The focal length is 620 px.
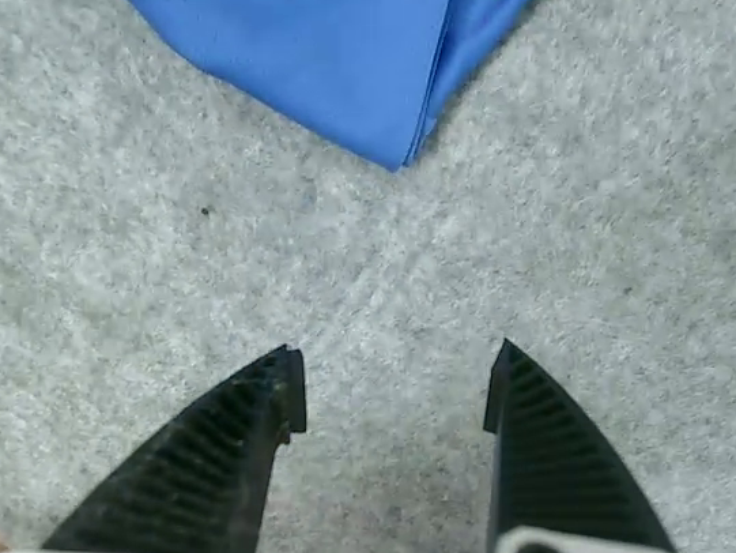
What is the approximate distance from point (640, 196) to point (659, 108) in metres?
0.028

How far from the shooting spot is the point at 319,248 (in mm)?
206

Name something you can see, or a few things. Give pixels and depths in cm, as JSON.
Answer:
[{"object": "blue shirt", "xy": [335, 56], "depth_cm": 17.2}]

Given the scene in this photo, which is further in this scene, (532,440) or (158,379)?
(158,379)

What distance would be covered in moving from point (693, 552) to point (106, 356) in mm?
255

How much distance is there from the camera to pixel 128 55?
180 millimetres

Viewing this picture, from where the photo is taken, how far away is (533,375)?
121 mm

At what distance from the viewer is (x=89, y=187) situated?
19.6 cm

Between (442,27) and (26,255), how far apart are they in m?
0.152

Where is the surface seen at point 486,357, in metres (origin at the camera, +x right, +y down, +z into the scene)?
(0.043, 0.030, 0.226)

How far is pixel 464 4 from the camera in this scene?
6.67 inches

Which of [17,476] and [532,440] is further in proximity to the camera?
[17,476]

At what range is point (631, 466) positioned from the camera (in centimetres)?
25.0

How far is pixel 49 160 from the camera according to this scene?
0.630 ft

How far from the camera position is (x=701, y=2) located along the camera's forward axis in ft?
0.584

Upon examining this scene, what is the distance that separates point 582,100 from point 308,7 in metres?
0.086

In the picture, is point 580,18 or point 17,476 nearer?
point 580,18

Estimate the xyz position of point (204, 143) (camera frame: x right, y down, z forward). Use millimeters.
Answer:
(-51, -41, 191)
